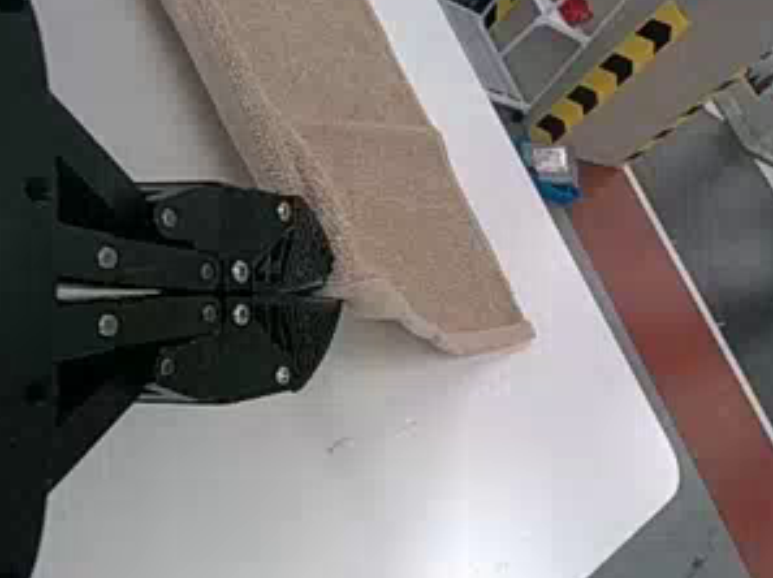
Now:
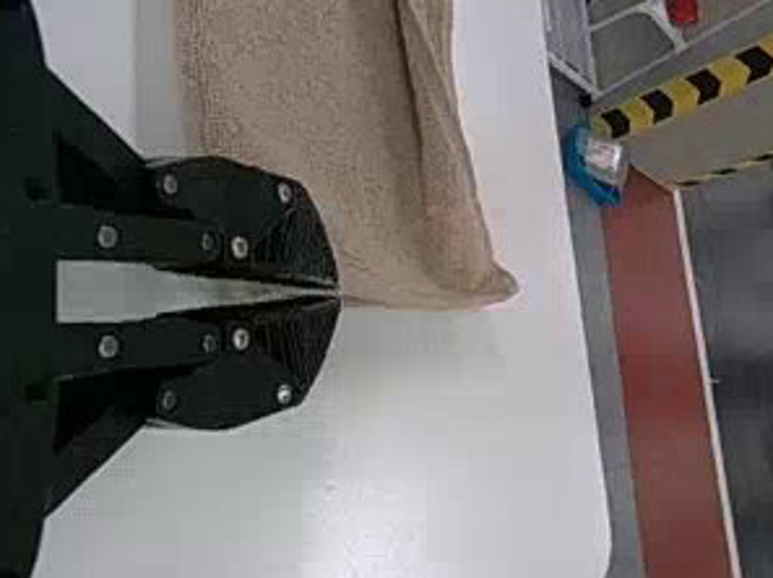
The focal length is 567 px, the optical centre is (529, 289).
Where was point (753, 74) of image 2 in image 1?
[657, 43]
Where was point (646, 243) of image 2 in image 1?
[616, 223]
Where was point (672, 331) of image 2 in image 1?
[667, 293]
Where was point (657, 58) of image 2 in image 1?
[568, 58]
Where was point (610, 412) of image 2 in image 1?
[638, 384]
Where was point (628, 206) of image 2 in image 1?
[587, 196]
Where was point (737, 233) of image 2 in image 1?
[694, 183]
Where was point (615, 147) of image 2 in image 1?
[559, 149]
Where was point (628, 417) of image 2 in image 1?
[656, 383]
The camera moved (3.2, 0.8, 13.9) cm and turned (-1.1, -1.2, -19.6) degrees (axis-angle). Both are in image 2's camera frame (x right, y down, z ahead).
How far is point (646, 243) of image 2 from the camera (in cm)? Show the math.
In image 1: (616, 223)
Lens distortion: small
With the camera's turn undone = (616, 223) rotated by (1.1, 1.2, 19.6) degrees = (647, 247)
Disparity in y = 247 - 243 = 4 px, too small to triangulate
Estimated depth ~ 258.4 cm
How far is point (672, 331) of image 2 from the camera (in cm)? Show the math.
In image 1: (667, 293)
Lens distortion: small
With the camera's turn undone = (667, 293) rotated by (1.1, 1.2, 19.6) degrees = (672, 331)
Disparity in x = 672 - 672 = 0 px, too small to triangulate
Estimated depth ~ 260.3 cm
